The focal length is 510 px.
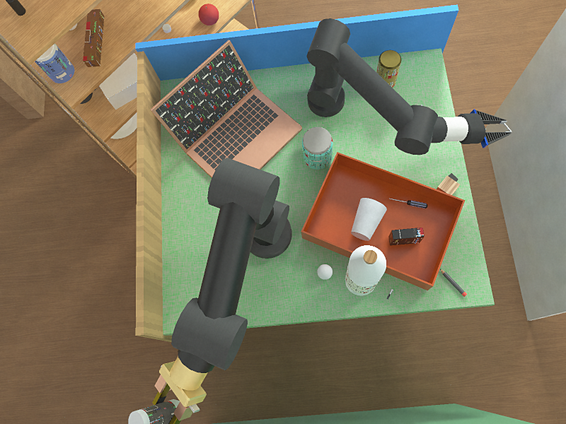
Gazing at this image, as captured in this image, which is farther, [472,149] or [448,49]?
[448,49]

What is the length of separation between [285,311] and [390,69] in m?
0.768

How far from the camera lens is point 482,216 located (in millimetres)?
2169

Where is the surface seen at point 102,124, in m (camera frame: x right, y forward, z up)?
(-0.663, 1.858, 0.323)

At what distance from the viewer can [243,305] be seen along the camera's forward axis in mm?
1430

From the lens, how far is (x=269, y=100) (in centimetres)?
160.5

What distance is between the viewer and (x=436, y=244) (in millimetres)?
1438

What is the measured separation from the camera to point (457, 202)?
1.420m

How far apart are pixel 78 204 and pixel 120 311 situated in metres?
0.547

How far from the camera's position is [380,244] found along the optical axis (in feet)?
4.758

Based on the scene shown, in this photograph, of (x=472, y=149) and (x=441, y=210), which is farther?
(x=472, y=149)

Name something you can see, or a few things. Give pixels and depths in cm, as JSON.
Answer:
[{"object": "box", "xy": [406, 236], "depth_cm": 137.7}, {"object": "bottle", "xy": [154, 413], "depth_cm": 107.3}, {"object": "ball", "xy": [325, 271], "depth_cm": 139.9}]

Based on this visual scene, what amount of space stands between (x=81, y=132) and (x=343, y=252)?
1.608 meters

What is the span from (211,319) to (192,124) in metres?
0.728

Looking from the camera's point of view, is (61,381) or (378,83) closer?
(378,83)

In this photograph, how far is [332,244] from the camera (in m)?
1.391

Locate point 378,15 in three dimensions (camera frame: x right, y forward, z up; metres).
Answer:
(0.279, 1.474, 0.573)

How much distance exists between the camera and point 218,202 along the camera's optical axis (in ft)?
3.457
